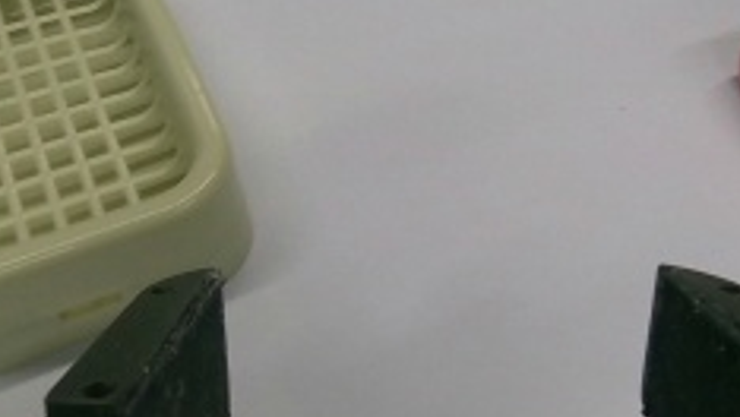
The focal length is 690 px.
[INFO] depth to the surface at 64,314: 5.9 inches
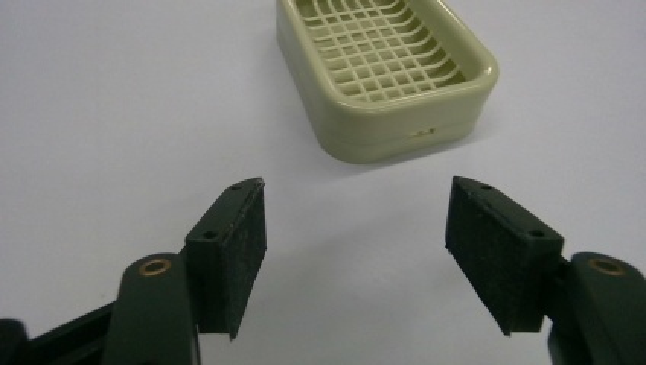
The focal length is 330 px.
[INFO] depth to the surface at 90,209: 5.6 inches
